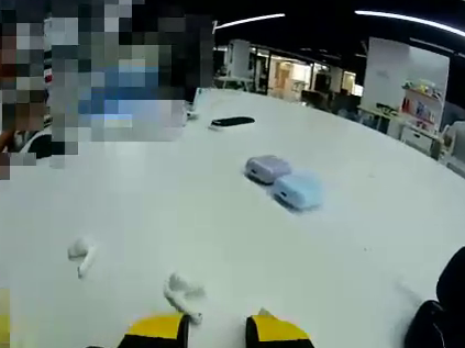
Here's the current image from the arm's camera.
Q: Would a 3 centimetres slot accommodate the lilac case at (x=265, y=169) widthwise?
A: Nope
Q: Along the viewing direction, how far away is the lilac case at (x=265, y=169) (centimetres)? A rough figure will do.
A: 26 centimetres
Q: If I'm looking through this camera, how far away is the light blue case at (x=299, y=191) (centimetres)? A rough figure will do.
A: 22 centimetres
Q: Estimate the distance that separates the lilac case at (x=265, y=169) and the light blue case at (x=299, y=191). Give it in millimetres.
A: 57 millimetres
